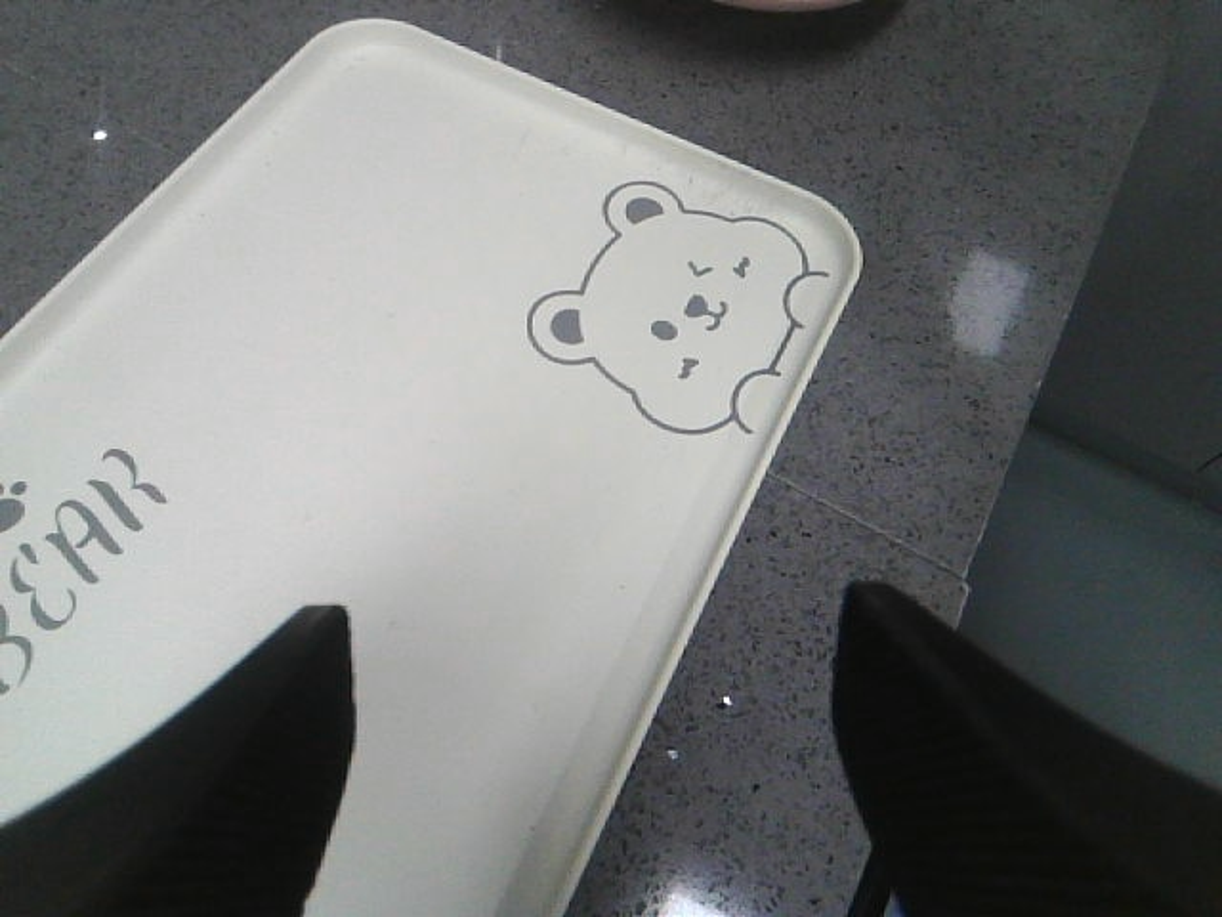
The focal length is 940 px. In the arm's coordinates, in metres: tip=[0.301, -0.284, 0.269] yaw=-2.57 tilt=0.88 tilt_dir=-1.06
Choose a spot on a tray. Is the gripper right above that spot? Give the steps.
Tray: at (447, 354)
Going straight down, the gripper lands at: (526, 815)
Error right in the picture: about -0.035 m
Error up in the picture: about 0.164 m
Picture right, in the arm's axes = (cos(yaw), sin(yaw)) = (cos(-2.57), sin(-2.57)) = (-0.841, -0.541)
Picture up, in the arm's axes = (-sin(yaw), cos(yaw)) = (0.541, -0.841)
Move = error right * picture right + error up * picture up = -0.035 * (-0.841, -0.541) + 0.164 * (0.541, -0.841) = (0.118, -0.119) m
Target = tip + move = (0.301, -0.284) + (0.118, -0.119) = (0.419, -0.403) m
Length of the move = sqrt(0.118^2 + (-0.119)^2) = 0.168 m
Lined up (within 0.02 m)? 0.168 >= 0.02, so no
